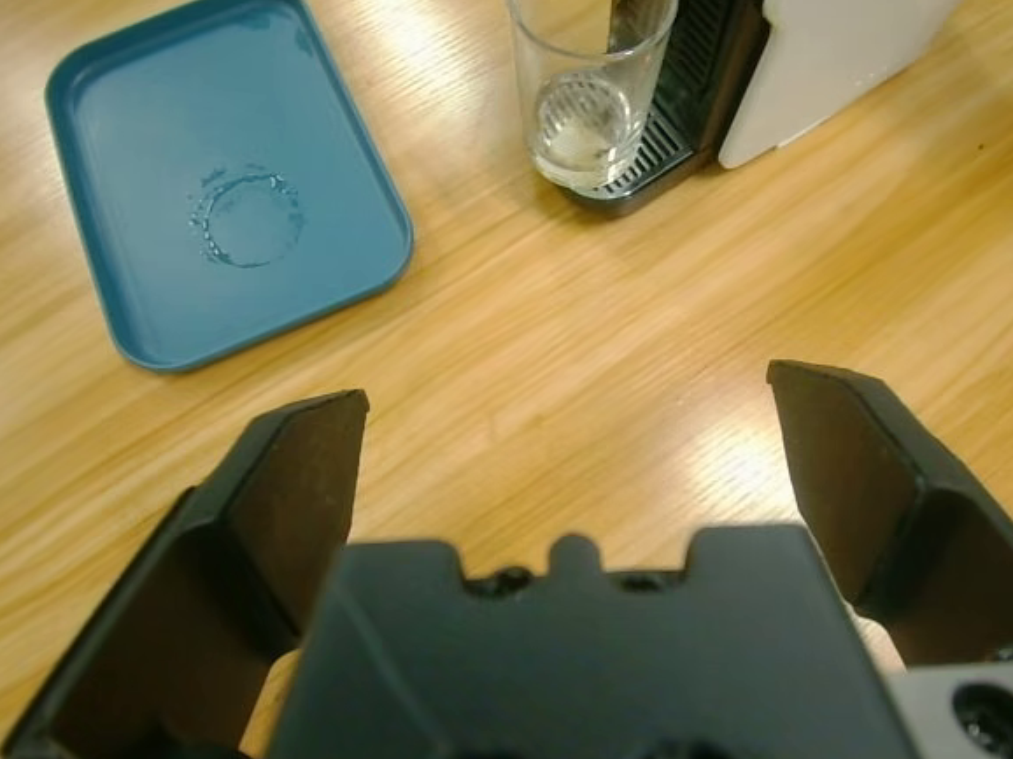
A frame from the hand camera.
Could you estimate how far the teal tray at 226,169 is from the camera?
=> Somewhere near 12.1 inches.
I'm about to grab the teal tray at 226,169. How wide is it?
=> About 6.7 inches across.
